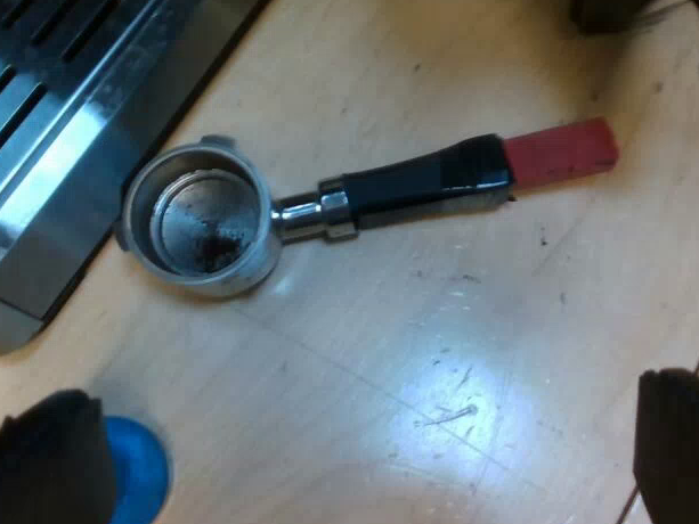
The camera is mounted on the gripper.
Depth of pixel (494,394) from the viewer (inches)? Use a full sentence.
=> In this image, the depth of pixel (494,394) is roughly 11.3 inches.
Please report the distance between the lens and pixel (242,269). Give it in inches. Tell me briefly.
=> The z-distance from the camera to pixel (242,269) is 10.8 inches.
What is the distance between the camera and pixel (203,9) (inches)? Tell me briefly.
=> The photo places pixel (203,9) at a depth of 11.6 inches.
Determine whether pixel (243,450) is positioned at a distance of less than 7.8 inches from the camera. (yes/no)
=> no
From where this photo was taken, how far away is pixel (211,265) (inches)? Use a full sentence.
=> Relative to the camera, pixel (211,265) sits at a depth of 11.5 inches.
